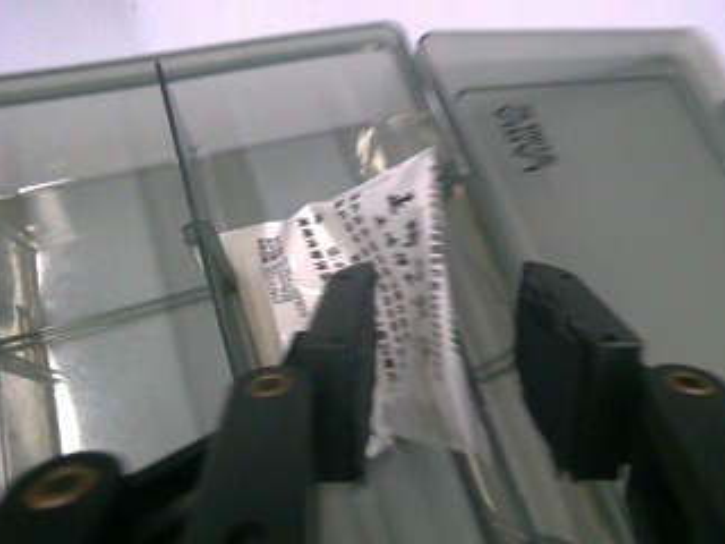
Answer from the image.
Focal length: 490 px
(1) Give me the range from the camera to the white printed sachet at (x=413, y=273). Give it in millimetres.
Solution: 111 millimetres
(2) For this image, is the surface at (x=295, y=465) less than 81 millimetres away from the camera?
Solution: yes
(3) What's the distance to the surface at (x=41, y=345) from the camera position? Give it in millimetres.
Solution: 139 millimetres
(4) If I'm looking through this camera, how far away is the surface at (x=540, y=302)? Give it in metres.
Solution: 0.084 metres
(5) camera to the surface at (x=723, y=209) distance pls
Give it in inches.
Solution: 6.9 inches
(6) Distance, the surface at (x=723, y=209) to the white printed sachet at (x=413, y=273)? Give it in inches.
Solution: 5.7 inches
